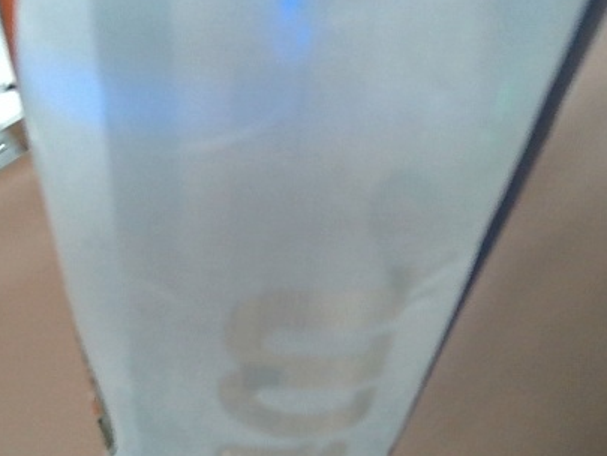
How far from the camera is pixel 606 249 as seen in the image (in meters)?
0.43

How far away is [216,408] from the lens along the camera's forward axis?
0.07m

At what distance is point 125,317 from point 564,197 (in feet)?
1.48

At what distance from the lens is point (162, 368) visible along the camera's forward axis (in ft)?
0.23

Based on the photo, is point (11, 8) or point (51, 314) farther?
point (51, 314)

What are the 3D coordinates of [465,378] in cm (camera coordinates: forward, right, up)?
(36.1, 10.1, -9.4)

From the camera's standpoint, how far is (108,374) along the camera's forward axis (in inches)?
3.01

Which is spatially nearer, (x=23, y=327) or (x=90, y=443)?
(x=90, y=443)

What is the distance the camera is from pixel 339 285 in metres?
0.06

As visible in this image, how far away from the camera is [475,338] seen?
1.242 feet

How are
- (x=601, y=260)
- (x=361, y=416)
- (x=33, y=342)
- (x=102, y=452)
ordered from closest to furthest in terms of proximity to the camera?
(x=361, y=416)
(x=102, y=452)
(x=33, y=342)
(x=601, y=260)

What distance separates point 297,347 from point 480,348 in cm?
33.4

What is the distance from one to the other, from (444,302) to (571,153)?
464mm

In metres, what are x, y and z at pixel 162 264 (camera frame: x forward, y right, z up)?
(0.061, -0.015, -0.004)

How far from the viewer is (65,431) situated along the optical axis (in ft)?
1.12

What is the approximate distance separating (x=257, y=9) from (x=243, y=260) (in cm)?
2.5

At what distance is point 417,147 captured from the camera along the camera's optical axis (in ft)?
0.18

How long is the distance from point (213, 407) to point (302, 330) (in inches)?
0.75

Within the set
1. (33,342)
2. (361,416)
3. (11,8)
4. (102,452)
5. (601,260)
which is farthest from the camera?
(601,260)

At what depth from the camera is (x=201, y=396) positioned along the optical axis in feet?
0.24

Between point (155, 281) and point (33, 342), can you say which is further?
point (33, 342)

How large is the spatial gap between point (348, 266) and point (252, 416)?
28mm

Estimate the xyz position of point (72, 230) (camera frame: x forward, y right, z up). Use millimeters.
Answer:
(64, -26, 0)
